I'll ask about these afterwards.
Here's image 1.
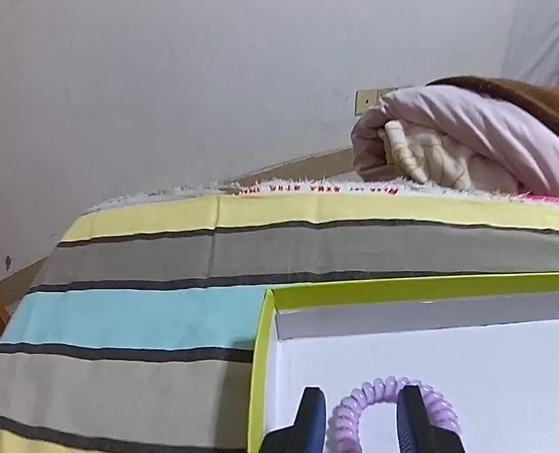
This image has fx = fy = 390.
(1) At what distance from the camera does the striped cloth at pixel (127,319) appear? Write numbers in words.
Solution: Twenty centimetres
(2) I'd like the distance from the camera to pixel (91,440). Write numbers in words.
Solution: Fourteen centimetres
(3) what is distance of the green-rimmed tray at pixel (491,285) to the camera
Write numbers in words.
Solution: Sixteen centimetres
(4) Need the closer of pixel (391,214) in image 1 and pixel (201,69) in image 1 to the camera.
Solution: Pixel (391,214) in image 1
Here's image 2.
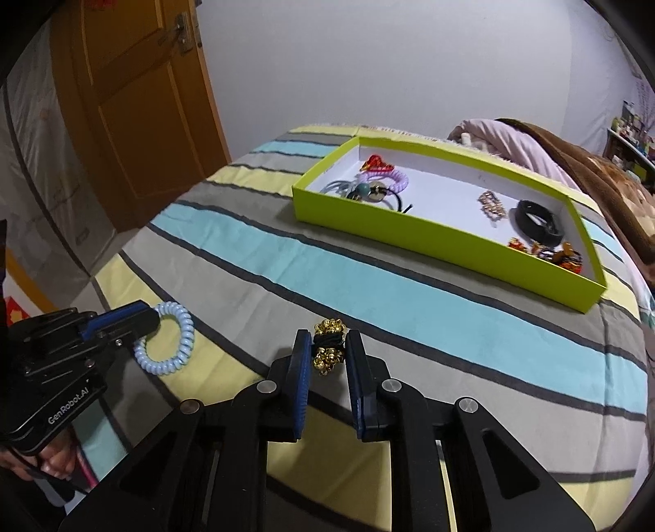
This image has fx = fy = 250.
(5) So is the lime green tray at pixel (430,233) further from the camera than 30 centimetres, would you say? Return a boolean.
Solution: False
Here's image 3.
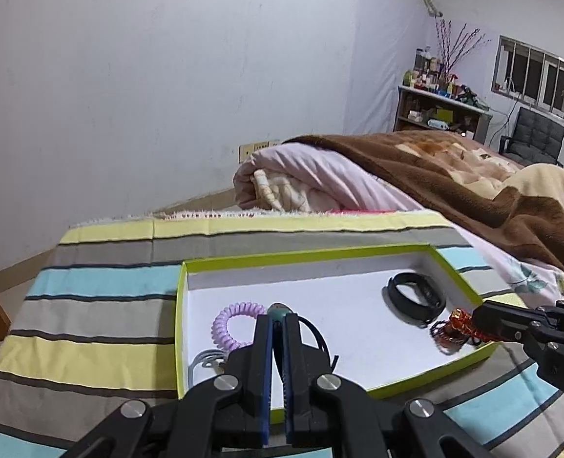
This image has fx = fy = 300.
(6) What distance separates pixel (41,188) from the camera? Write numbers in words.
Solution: Eighty-five centimetres
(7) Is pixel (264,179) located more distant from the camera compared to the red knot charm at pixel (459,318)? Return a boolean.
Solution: True
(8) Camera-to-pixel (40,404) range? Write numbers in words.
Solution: Fourteen centimetres
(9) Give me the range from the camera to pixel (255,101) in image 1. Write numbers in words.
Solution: One hundred thirteen centimetres
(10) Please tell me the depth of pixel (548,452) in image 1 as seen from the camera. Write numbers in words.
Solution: Eleven centimetres
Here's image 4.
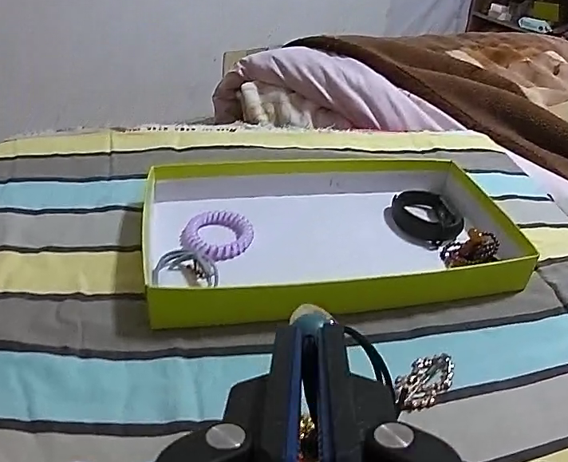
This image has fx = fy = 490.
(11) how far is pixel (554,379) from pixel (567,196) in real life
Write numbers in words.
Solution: Thirty-six centimetres
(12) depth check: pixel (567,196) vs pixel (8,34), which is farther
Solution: Pixel (8,34)
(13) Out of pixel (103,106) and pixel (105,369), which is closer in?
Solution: Pixel (105,369)
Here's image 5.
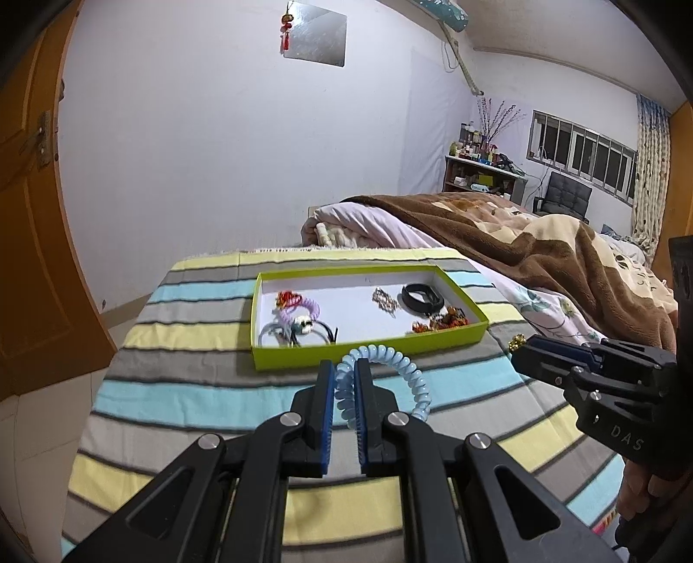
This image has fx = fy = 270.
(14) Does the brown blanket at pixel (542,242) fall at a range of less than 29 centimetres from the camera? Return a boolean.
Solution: False
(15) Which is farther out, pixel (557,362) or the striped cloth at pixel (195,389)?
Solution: The striped cloth at pixel (195,389)
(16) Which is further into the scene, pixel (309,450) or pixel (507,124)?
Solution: Pixel (507,124)
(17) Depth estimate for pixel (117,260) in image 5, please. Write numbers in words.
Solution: Eighty-nine centimetres
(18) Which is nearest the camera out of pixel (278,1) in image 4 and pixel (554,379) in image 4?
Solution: Pixel (554,379) in image 4
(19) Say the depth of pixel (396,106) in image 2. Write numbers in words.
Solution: One hundred centimetres
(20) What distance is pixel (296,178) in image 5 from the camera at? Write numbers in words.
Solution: One hundred thirty-three centimetres
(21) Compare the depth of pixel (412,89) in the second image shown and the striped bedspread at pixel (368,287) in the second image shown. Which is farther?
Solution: Pixel (412,89) in the second image shown
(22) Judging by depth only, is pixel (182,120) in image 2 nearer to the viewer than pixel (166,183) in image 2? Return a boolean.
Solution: True
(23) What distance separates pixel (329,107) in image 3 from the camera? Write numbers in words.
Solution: One hundred sixty-eight centimetres
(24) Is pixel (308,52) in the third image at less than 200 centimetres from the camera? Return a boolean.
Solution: True
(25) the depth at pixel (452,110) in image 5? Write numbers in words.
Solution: One hundred eighty-four centimetres
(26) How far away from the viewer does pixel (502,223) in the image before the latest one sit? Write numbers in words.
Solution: Thirty-seven centimetres
